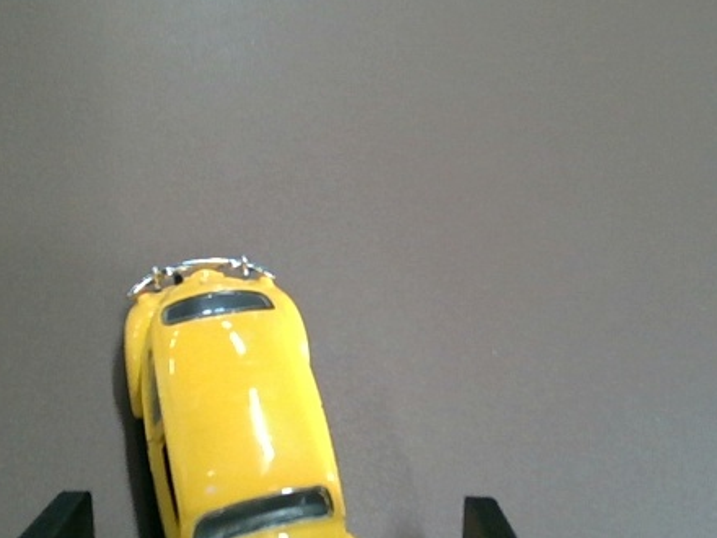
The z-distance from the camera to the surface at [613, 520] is 0.183 m.
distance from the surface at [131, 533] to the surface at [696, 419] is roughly 0.176 m
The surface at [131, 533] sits 0.148 m from the camera.
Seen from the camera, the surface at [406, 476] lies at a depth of 0.174 m.
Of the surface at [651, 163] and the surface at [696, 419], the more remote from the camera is the surface at [651, 163].
